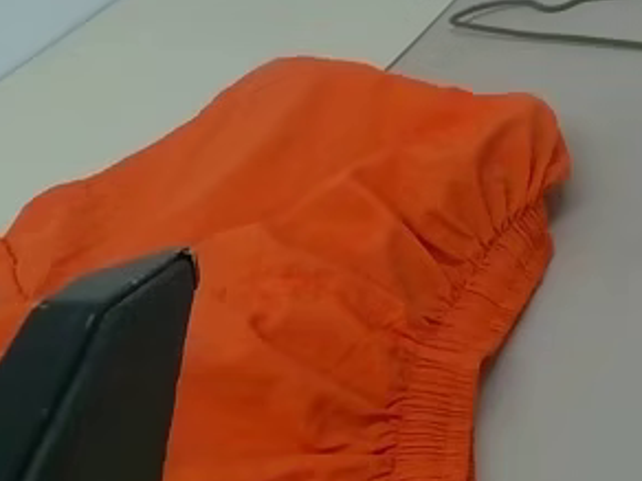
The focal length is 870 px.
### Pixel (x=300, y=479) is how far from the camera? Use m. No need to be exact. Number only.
0.30

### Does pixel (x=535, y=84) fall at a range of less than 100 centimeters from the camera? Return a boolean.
true

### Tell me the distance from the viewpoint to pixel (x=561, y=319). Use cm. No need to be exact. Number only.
34

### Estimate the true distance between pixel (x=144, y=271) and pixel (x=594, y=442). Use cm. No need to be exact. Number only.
24

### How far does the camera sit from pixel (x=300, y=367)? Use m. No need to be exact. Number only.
0.32

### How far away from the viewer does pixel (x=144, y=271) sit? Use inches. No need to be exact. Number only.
4

